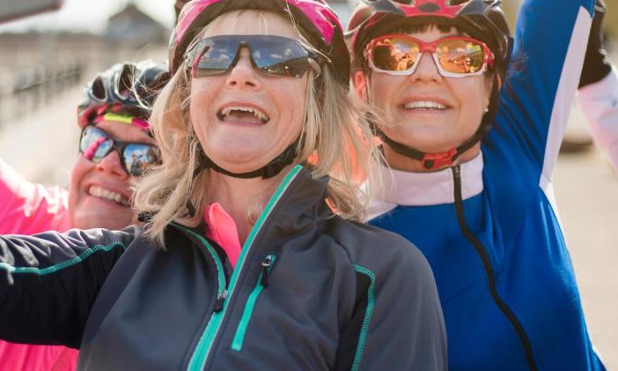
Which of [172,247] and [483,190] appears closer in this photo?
[172,247]

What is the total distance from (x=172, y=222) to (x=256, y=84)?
39 cm

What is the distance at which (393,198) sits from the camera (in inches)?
96.0

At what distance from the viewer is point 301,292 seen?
1.79m

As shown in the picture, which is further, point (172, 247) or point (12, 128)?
point (12, 128)

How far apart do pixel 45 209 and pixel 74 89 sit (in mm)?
33358

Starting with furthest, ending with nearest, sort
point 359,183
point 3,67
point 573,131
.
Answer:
point 3,67
point 573,131
point 359,183

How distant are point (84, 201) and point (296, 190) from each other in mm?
902

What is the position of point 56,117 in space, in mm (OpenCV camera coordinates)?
(-6508, -1747, 20838)

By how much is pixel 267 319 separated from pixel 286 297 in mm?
73

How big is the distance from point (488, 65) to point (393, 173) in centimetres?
42

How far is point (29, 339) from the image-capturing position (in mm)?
1769

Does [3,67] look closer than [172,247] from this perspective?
No

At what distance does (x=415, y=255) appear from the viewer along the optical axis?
6.19ft

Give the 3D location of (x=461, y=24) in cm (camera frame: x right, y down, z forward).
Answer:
(44, -47, 244)

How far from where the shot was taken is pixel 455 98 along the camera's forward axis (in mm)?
2388

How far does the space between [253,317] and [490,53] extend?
117cm

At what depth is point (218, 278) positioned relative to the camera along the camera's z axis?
5.97 feet

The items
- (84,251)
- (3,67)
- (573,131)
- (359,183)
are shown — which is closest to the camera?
(84,251)

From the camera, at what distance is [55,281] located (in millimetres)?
1781

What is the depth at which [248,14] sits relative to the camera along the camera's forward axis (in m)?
2.07

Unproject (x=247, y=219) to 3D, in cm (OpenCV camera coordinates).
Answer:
(-15, 9, 207)

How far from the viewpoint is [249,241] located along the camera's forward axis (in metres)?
1.85
